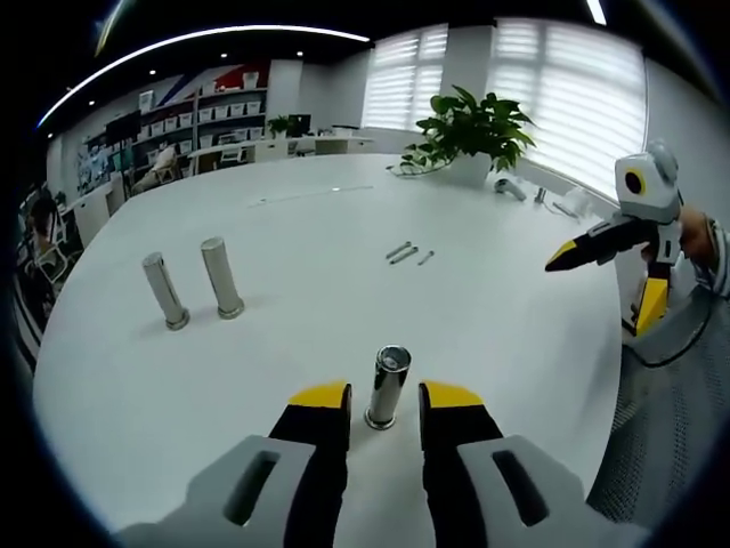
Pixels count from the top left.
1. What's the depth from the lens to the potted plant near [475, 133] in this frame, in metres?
0.622 metres
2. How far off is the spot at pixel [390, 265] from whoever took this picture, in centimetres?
26.6 centimetres
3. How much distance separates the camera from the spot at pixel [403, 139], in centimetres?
307.7 centimetres
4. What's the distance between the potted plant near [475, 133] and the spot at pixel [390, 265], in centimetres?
64.0 centimetres
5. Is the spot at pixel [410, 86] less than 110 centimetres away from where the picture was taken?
no
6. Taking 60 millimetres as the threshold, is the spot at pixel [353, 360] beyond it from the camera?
yes
